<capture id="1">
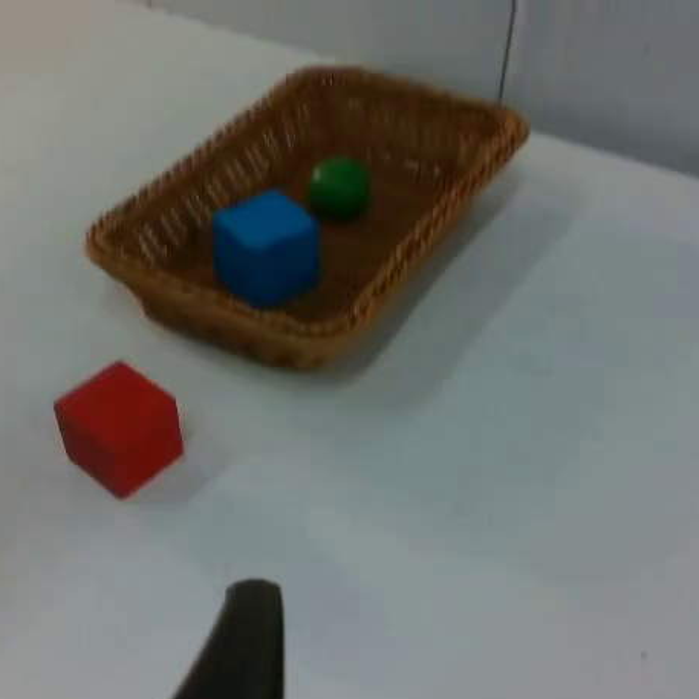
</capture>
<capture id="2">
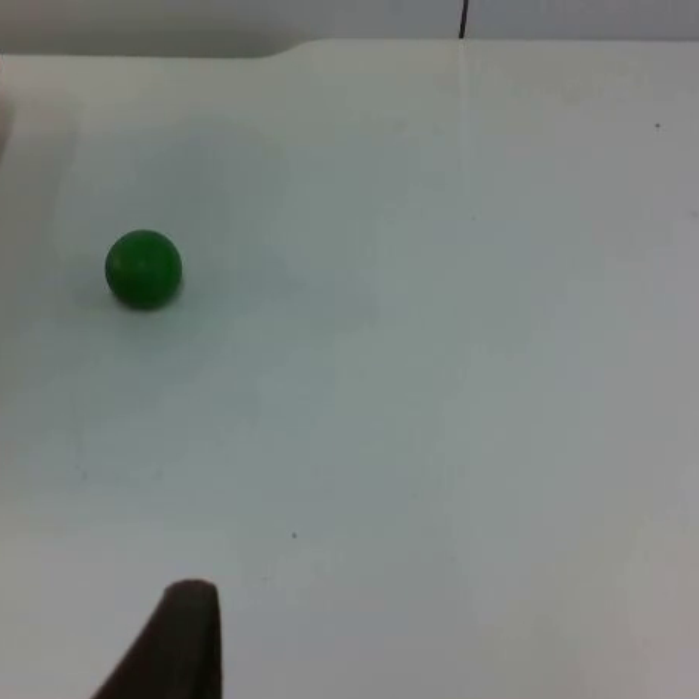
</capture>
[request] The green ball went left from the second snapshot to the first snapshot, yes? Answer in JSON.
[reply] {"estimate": "no"}
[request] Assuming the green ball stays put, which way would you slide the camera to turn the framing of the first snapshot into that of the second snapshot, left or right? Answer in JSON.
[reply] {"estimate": "right"}
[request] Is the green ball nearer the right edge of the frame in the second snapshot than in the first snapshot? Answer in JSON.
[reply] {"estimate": "no"}
